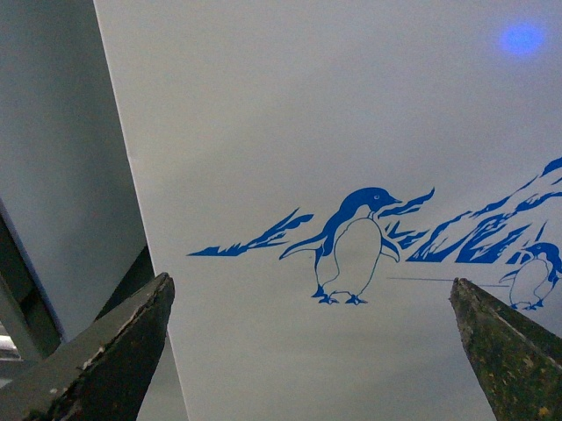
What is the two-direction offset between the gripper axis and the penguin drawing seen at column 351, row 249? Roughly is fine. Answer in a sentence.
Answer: You'd move 5 centimeters right and 9 centimeters down.
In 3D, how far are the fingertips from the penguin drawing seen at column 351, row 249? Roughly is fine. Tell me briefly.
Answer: About 19 centimeters straight-line.
